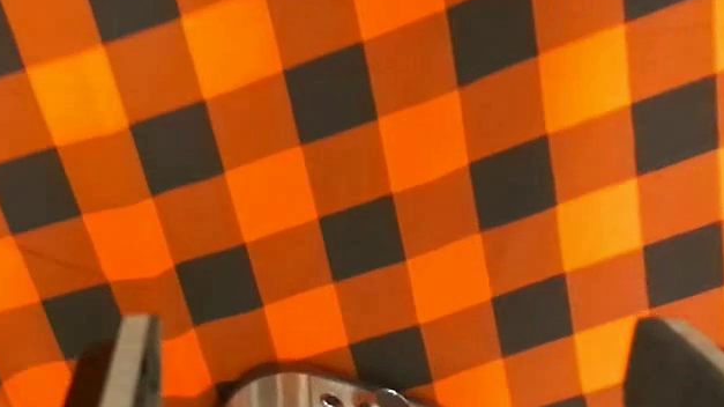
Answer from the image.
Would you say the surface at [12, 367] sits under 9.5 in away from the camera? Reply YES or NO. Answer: NO
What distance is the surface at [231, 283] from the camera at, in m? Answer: Seen from the camera, the surface at [231, 283] lies at a depth of 0.459 m.
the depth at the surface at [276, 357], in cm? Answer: Looking through the camera, the surface at [276, 357] is about 48.0 cm away.
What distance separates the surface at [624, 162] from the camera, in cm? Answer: The surface at [624, 162] is at a depth of 45.9 cm.
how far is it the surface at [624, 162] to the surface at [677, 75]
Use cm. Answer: The segment joining the surface at [624, 162] and the surface at [677, 75] has a length of 4.8 cm.
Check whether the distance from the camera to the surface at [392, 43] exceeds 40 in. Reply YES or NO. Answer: NO
